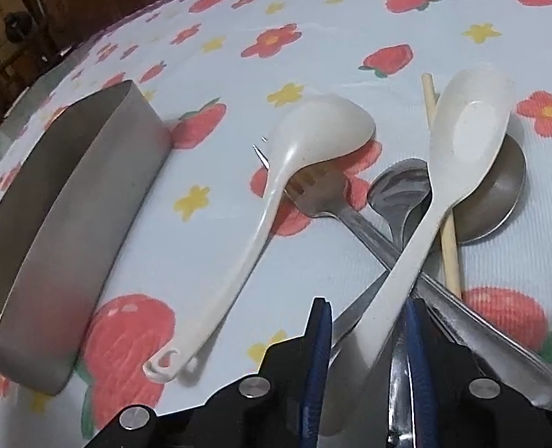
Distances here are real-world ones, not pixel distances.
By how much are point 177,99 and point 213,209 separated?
0.16 m

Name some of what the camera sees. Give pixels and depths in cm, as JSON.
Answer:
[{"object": "steel fork", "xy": [320, 193], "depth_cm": 17.8}, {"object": "white ladle", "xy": [314, 129], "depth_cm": 18.4}, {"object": "pale chopstick", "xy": [445, 225], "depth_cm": 13.4}]

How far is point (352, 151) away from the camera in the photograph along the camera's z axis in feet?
0.62

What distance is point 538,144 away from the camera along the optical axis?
14.7 cm

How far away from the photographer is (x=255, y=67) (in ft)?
0.99

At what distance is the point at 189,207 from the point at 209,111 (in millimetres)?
93

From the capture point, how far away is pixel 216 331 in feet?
0.55

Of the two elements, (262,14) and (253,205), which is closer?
(253,205)

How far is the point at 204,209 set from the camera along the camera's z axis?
0.22m

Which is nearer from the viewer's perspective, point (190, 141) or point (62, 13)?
point (190, 141)

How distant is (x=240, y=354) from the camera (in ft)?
0.51

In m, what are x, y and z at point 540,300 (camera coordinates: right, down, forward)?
(0.089, 0.027, 0.112)

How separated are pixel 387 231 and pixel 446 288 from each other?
0.04 m

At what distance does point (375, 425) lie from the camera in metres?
0.12

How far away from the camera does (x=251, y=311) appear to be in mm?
167

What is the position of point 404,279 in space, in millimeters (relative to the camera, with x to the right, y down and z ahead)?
(42, 19, 125)

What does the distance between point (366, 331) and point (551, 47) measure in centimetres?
20.1

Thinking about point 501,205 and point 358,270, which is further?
point 358,270
